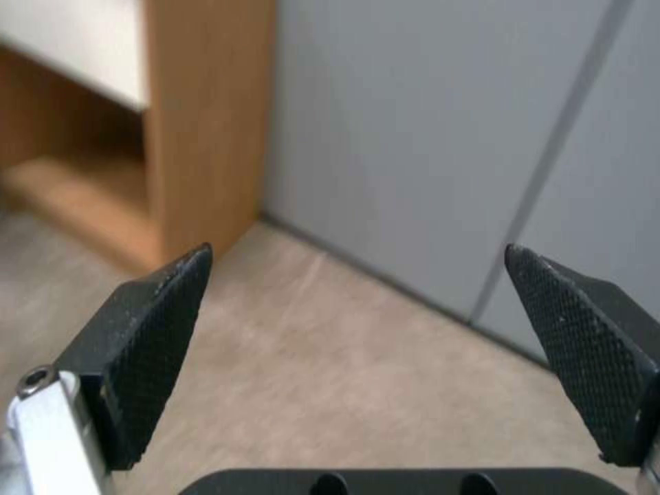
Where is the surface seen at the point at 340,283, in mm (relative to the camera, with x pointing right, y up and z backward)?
(28, -63, -778)

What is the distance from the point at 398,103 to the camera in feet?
2.138

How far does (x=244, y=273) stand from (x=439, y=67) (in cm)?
49.5

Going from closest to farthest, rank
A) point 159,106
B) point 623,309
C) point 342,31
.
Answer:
point 623,309
point 159,106
point 342,31

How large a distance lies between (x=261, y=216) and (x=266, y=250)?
0.361 feet

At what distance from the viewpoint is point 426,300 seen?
0.788 meters

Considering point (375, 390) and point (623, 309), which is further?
point (375, 390)

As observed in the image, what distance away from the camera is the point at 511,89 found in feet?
1.886

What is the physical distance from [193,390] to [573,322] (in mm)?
523

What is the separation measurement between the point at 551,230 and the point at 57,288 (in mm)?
918

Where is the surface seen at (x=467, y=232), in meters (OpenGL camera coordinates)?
(0.288, 0.023, -0.694)

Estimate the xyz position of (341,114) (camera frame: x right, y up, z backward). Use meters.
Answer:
(0.026, 0.209, -0.701)

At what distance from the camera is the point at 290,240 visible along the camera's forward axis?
0.849 metres

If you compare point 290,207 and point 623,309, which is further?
point 290,207

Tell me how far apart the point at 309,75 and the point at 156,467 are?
58.0 centimetres

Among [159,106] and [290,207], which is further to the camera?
[290,207]

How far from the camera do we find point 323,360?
0.613 m

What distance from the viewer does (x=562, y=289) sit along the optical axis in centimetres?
9.2

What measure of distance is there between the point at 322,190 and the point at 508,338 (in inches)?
19.31

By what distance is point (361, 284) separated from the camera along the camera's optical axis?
792mm

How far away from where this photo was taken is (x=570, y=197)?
1.972ft

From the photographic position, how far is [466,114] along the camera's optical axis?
61.5 centimetres

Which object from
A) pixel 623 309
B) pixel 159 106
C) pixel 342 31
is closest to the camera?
pixel 623 309
